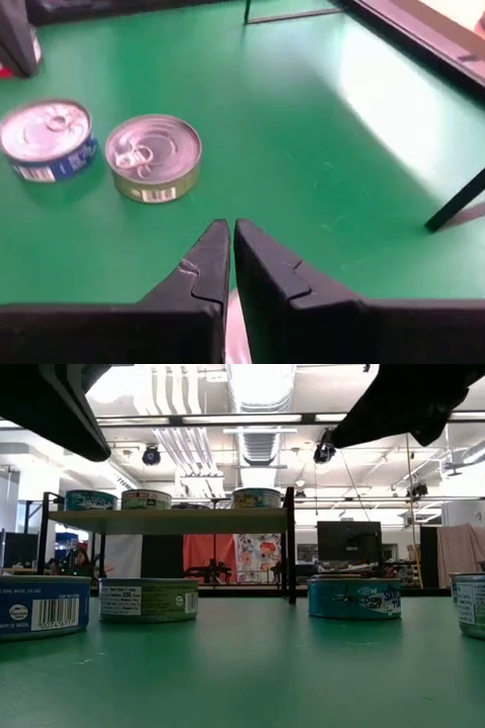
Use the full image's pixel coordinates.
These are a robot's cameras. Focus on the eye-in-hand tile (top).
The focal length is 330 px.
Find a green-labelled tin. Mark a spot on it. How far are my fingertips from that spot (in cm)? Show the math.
Where the fingertips would meet: pixel (237, 234), depth ≈ 10.9 cm
Green-labelled tin: pixel (153, 157), depth ≈ 29.0 cm
Forward = object depth − fingertip depth = 29.0 − 10.9 = 18.1 cm
Right of the fingertips ≈ -5.7 cm
Down from the fingertips ≈ -3.7 cm
Distance = √(forward² + right² + down²) = √(18.1² + (-5.7)² + (-3.7)²) = 19.3 cm
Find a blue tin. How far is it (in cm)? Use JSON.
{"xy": [45, 141], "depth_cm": 29.5}
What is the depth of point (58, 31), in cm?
47.4
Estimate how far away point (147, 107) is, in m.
0.378
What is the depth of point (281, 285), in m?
0.064
